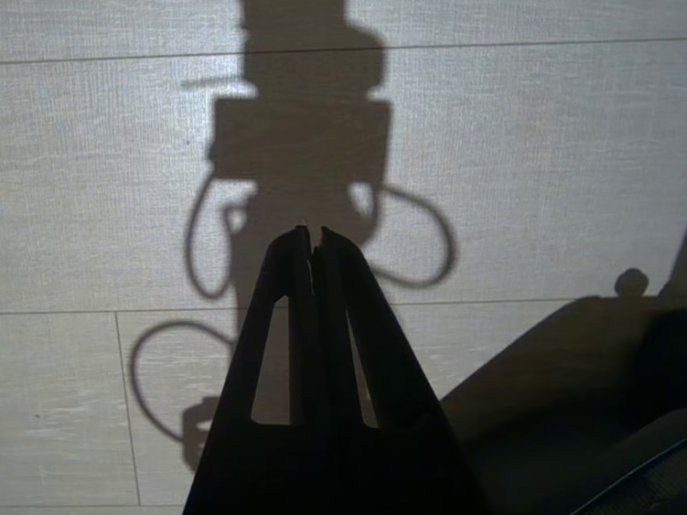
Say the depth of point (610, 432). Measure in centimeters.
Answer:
48.5
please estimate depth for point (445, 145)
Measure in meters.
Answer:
0.460
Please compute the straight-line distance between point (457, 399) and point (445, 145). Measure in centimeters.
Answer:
21.4
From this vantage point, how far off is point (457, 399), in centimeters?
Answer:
52.2
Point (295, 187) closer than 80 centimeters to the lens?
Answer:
Yep.
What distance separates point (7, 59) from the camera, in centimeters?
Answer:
40.3
